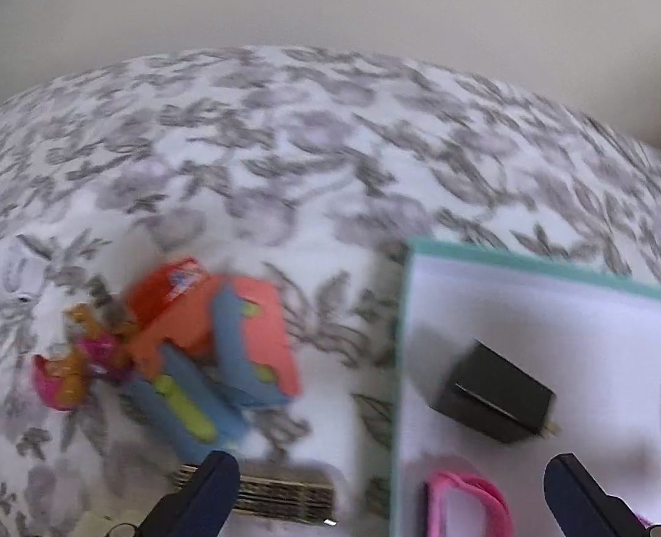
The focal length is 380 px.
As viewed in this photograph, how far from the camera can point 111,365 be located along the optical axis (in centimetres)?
18.0

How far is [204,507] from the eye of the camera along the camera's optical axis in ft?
0.258

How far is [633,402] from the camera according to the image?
18.0 centimetres

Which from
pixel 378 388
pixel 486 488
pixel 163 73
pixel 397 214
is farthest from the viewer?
pixel 163 73

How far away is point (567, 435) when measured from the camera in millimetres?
171

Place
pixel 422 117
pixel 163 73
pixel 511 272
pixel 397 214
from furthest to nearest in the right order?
pixel 163 73 → pixel 422 117 → pixel 397 214 → pixel 511 272

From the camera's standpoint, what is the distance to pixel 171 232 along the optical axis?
0.836 ft

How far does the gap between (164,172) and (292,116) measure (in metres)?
0.123

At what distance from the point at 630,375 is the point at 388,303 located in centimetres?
17.9

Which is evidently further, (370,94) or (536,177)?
(370,94)

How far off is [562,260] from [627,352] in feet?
0.279

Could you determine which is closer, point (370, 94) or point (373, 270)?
point (373, 270)

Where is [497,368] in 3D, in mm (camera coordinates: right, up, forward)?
(77, -45, 156)

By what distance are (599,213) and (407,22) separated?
31.5cm

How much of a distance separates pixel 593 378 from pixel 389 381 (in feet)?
0.449

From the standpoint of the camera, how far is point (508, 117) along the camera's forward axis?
0.350 metres

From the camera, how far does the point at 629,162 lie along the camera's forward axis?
1.110 feet

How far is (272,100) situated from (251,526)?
35.2cm

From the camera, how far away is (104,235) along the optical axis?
10.11 inches

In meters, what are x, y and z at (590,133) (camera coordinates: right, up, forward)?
(0.301, 0.185, 0.359)

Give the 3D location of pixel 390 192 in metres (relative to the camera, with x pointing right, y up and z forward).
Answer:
(0.042, 0.057, 0.273)

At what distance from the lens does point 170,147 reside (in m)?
0.310
